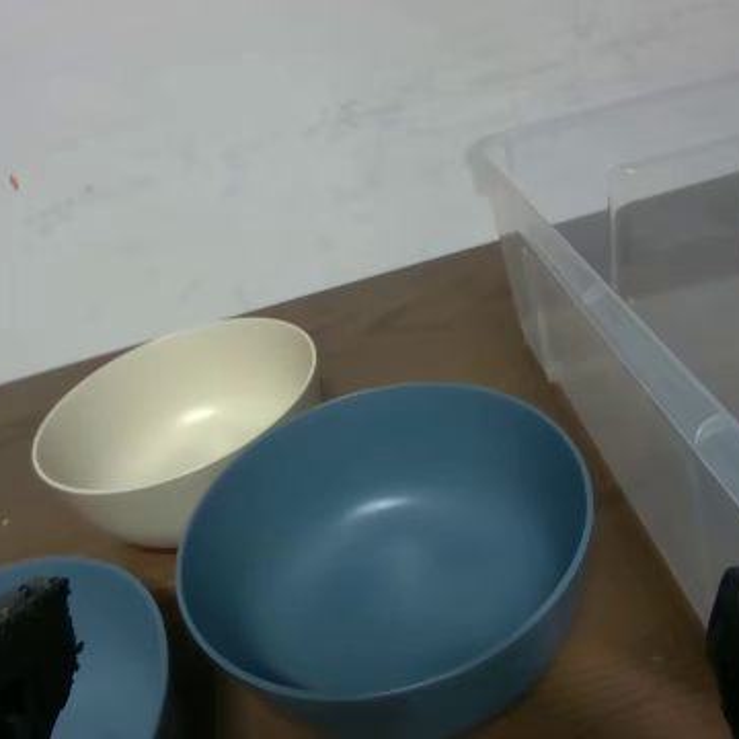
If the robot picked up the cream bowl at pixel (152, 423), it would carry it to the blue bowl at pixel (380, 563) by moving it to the right in the frame.
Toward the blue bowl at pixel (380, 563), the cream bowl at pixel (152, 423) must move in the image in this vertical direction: down.
